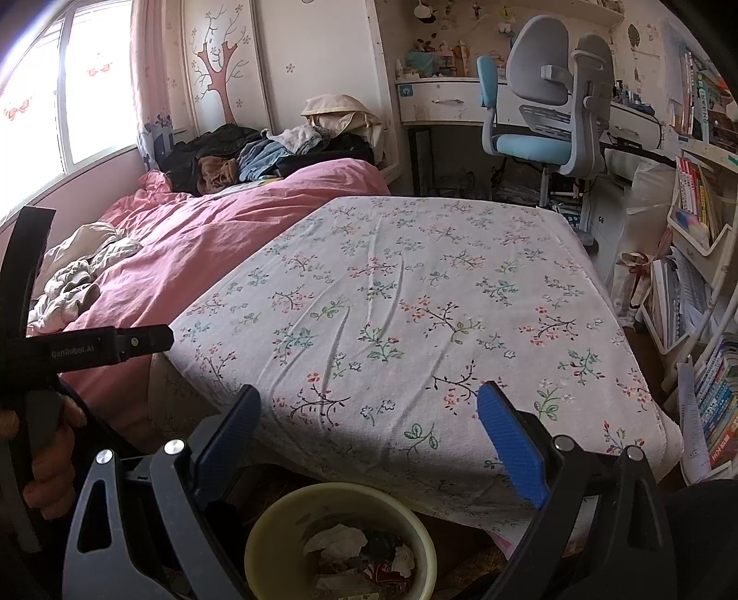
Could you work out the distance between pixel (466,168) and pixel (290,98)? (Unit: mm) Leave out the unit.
1050

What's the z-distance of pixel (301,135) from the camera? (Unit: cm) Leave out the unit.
90.7

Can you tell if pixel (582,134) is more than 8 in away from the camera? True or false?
true

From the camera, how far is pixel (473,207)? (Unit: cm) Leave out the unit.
47.5

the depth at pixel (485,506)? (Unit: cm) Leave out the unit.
16.4

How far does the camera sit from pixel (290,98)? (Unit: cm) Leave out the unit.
105.8

